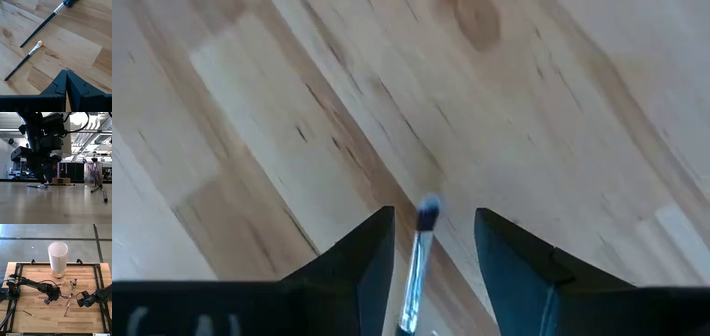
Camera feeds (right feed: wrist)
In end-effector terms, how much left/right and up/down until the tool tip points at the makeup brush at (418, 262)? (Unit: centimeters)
Left 0.8 cm, down 2.3 cm
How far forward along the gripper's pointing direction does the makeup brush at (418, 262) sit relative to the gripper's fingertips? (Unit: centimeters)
0.8 cm
